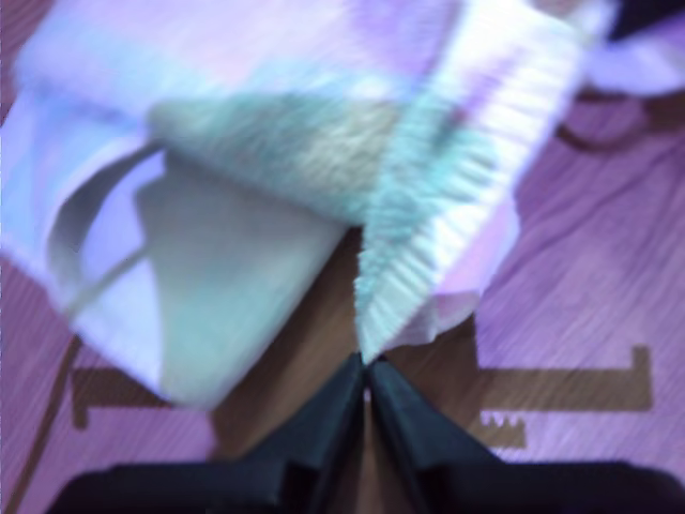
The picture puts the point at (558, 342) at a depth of 5.9 inches.
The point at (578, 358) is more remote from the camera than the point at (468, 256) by 1.2 inches.
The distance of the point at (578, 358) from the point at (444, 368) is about 1.6 inches.
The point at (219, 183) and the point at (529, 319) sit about 4.2 inches from each other.
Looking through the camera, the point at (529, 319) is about 6.0 inches away.
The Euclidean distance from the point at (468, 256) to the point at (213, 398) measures 3.4 inches.
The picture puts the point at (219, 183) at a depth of 6.1 inches.
